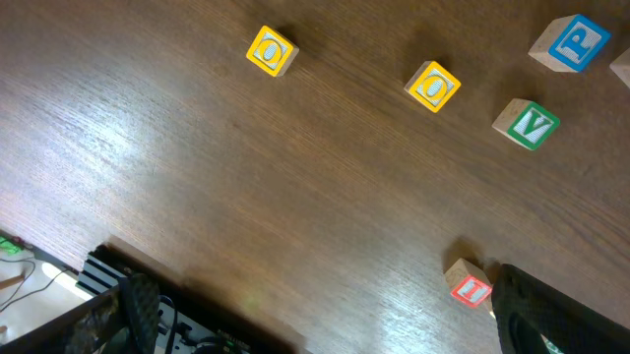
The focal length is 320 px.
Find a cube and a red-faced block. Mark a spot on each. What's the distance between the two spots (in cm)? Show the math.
Cube: pixel (272, 52), depth ≈ 26.3 cm
Red-faced block: pixel (467, 279), depth ≈ 30.9 cm
Difference across the image ≈ 27.3 cm
Depth difference = 30.9 − 26.3 = 4.6 cm
Straight-line distance = √(difference across the image² + depth difference²) = √(27.3² + 4.6²) = 27.7 cm
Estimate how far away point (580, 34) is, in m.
0.231
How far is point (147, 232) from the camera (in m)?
0.379
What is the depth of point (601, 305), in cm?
33.2
